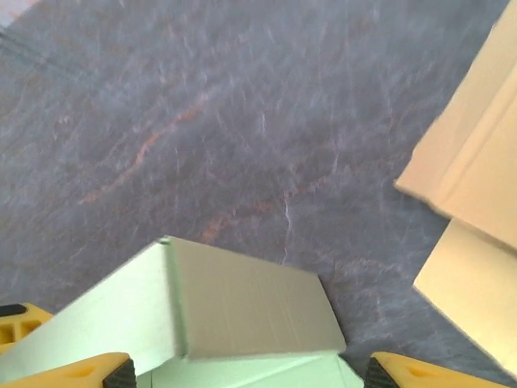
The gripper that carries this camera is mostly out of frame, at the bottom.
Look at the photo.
What left-right shift would put the TCP in line with the tan cardboard blank at (x=496, y=296)? Report lengths in inches. Roughly is fine. Answer in a sentence.
With respect to the gripper tips, the lateral displacement of the tan cardboard blank at (x=496, y=296) is 4 inches right.
What's the approach-axis offset to the paper box at (x=232, y=339) from the fingertips? Report lengths in inches. Roughly is fine. Answer in a sentence.
Along the gripper's pointing direction, the paper box at (x=232, y=339) lies ahead of the fingertips by 1 inch.
